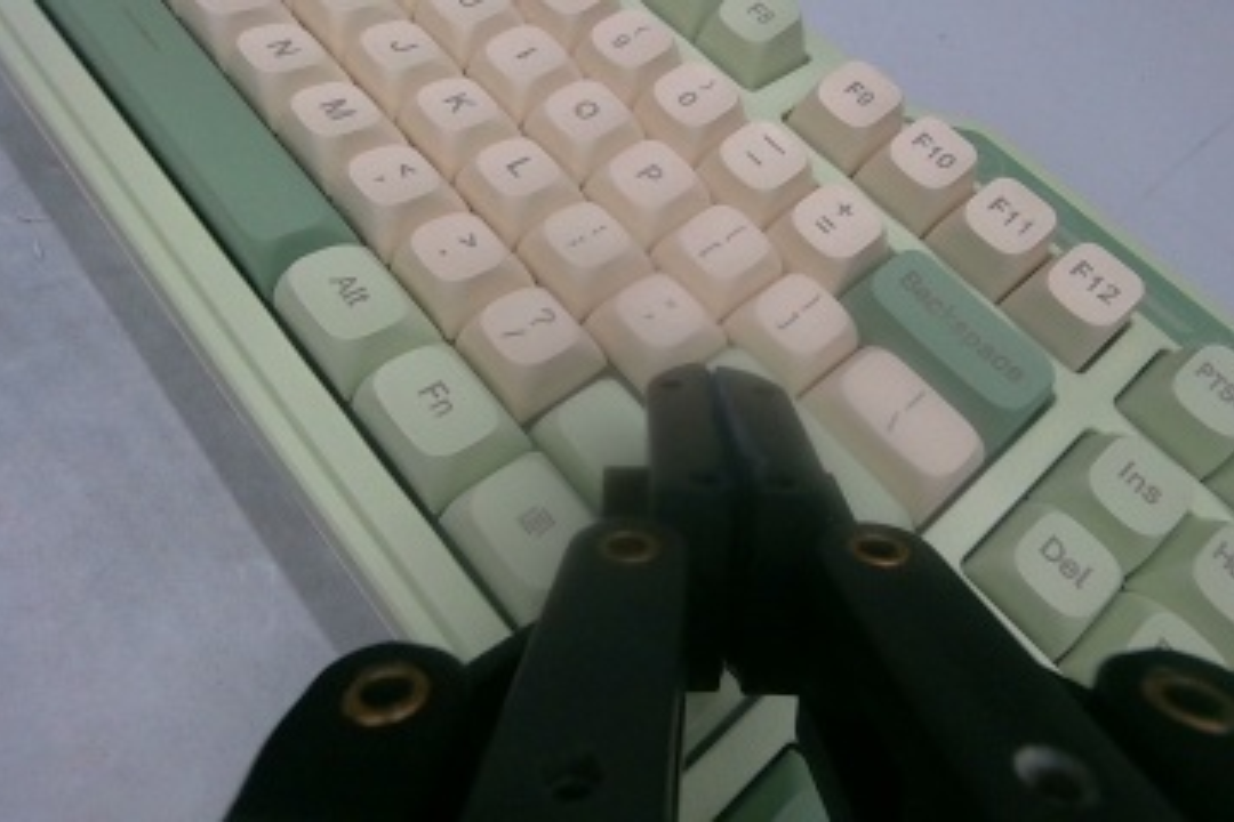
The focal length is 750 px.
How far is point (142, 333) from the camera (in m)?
0.135
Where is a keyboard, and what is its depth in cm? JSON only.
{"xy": [464, 207], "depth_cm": 12.8}
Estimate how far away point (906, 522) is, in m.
0.111
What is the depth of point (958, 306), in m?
0.127
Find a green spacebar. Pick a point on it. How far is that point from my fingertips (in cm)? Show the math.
Where the fingertips would meet: pixel (705, 454), depth ≈ 11.2 cm
Green spacebar: pixel (272, 217), depth ≈ 11.9 cm
Forward = object depth - fingertip depth = 11.9 - 11.2 = 0.7 cm
Right of the fingertips ≈ -6.8 cm
Down from the fingertips ≈ -3.7 cm
Distance = sqrt(forward^2 + right^2 + down^2) = sqrt(0.7^2 + (-6.8)^2 + (-3.7)^2) = 7.8 cm
